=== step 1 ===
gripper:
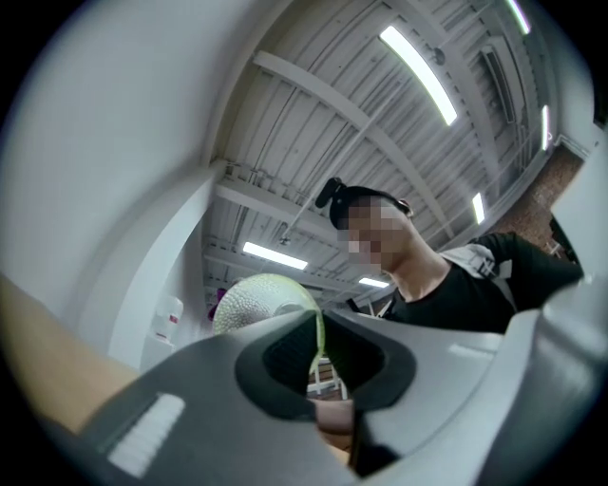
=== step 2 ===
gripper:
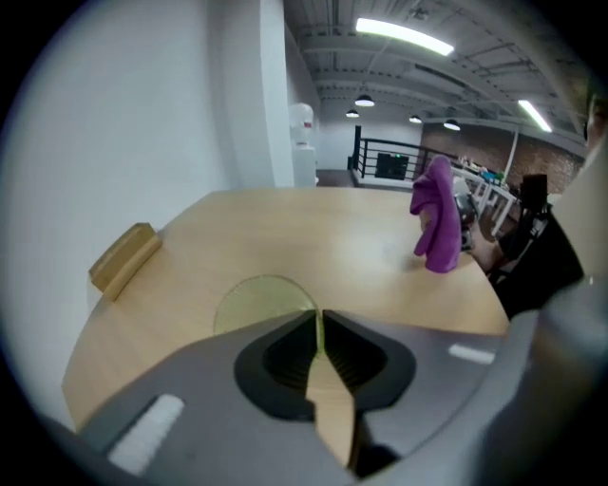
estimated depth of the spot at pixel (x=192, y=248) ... 0.3m
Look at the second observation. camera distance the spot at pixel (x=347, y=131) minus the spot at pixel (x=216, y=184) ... 2.8m
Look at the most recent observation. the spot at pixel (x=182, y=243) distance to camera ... 0.3m
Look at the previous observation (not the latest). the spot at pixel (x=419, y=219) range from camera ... 2.6m
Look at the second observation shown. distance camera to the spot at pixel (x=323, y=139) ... 3.7m
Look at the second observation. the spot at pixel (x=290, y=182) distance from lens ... 1.2m
